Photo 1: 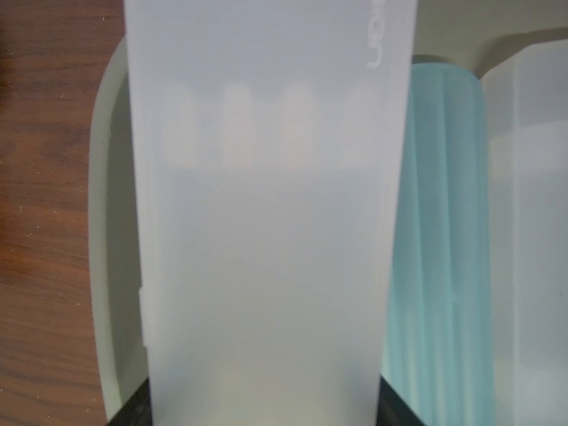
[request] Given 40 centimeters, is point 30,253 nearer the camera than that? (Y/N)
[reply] Y.
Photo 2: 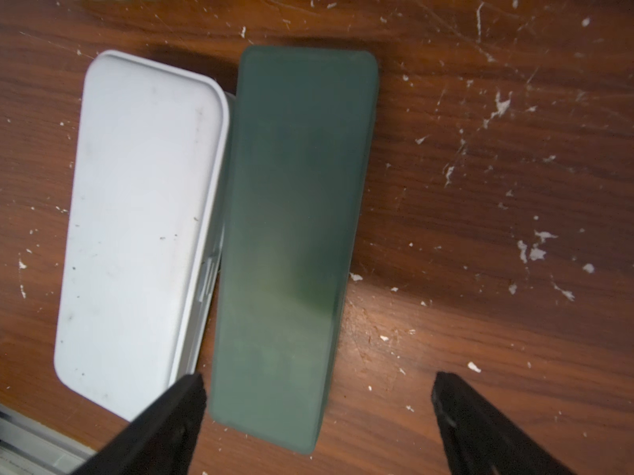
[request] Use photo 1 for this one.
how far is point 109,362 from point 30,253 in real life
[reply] The actual distance between point 30,253 and point 109,362 is close to 13.7 centimeters.
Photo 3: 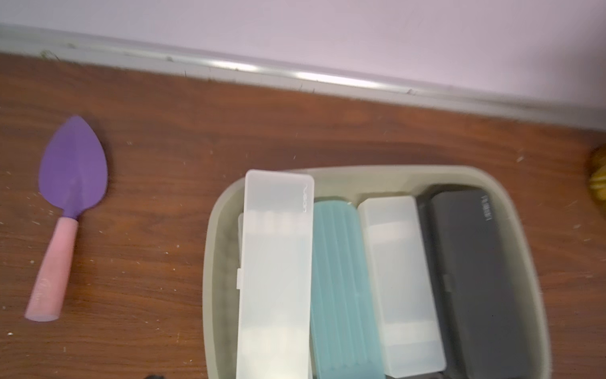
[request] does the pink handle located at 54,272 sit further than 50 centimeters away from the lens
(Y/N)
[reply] N.
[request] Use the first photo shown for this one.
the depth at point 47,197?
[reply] The z-distance from the camera to point 47,197 is 15.9 centimeters.
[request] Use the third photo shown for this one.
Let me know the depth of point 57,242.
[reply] The camera is separated from point 57,242 by 27.7 centimeters.
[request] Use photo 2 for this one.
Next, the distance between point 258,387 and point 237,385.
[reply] The direct distance between point 258,387 and point 237,385 works out to 1.4 centimeters.
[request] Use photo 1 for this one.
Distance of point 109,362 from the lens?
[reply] The depth at point 109,362 is 9.1 centimeters.
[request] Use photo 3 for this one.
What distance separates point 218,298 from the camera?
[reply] The depth at point 218,298 is 25.7 centimeters.
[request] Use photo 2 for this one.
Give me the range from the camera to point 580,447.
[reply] Measured from the camera, point 580,447 is 14.8 centimeters away.
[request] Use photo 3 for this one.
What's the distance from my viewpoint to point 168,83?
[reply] Point 168,83 has a depth from the camera of 39.0 centimeters.
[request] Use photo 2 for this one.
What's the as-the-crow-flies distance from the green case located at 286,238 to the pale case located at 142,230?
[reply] The pale case located at 142,230 lies at a distance from the green case located at 286,238 of about 8.6 centimeters.
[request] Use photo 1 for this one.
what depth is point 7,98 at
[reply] The distance from the camera to point 7,98 is 15.9 centimeters.
